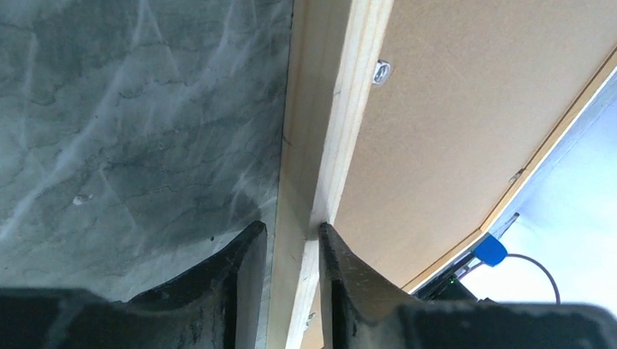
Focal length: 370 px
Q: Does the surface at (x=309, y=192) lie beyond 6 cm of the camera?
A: Yep.
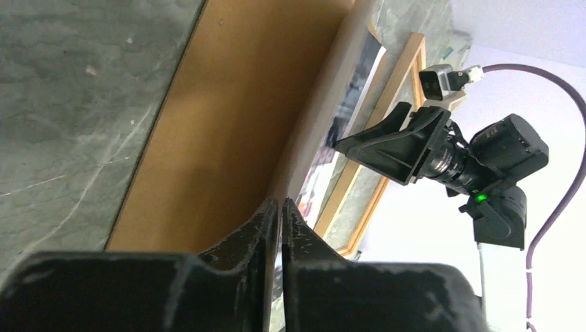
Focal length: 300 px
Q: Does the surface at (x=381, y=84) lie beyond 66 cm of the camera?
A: Nope.
